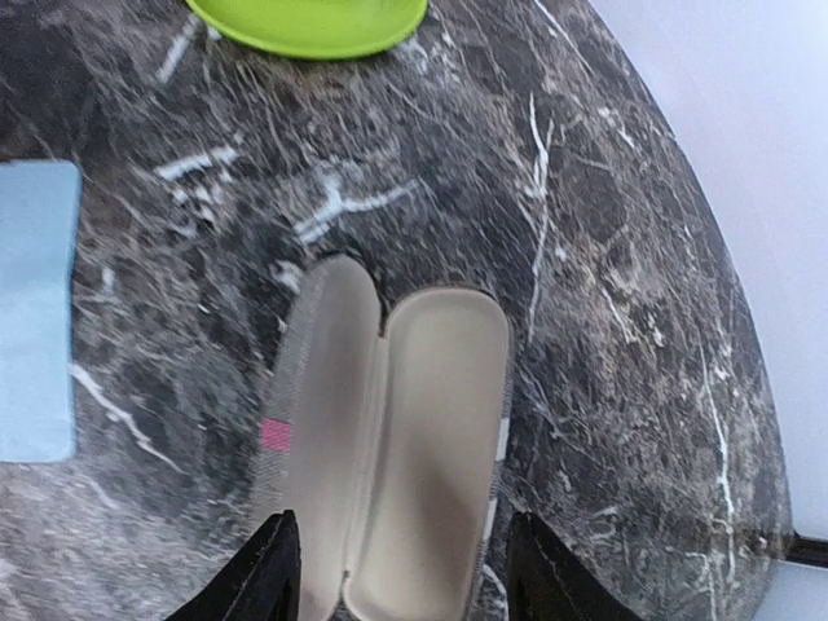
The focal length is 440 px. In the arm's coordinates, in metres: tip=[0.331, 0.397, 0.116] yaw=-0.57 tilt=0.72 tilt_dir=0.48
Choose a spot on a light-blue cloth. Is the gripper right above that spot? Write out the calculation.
Light-blue cloth: at (39, 190)
Where the gripper would land: (328, 478)
Gap right in the picture ~ -0.137 m
Gap up in the picture ~ 0.115 m
Picture right, in the arm's axes = (cos(yaw), sin(yaw)) = (cos(-0.57), sin(-0.57)) = (0.842, -0.540)
Picture up, in the arm's axes = (-sin(yaw), cos(yaw)) = (0.540, 0.842)
Move = gap right * picture right + gap up * picture up = -0.137 * (0.842, -0.540) + 0.115 * (0.540, 0.842) = (-0.053, 0.171) m
New position = tip + move = (0.331, 0.397) + (-0.053, 0.171) = (0.278, 0.568) m
Length of the move = sqrt((-0.053)**2 + 0.171**2) = 0.179 m
Lined up (within 0.02 m)? 0.179 >= 0.02, so no
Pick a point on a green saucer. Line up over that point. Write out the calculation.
Green saucer: at (300, 29)
Where the gripper would land: (328, 478)
Gap right in the picture ~ -0.020 m
Gap up in the picture ~ 0.221 m
Picture right, in the arm's axes = (cos(yaw), sin(yaw)) = (cos(-0.57), sin(-0.57)) = (0.842, -0.540)
Picture up, in the arm's axes = (-sin(yaw), cos(yaw)) = (0.540, 0.842)
Move = gap right * picture right + gap up * picture up = -0.020 * (0.842, -0.540) + 0.221 * (0.540, 0.842) = (0.103, 0.197) m
New position = tip + move = (0.331, 0.397) + (0.103, 0.197) = (0.434, 0.594) m
Length of the move = sqrt(0.103**2 + 0.197**2) = 0.222 m
Lined up to begin with (within 0.02 m)? 0.222 >= 0.02, so no
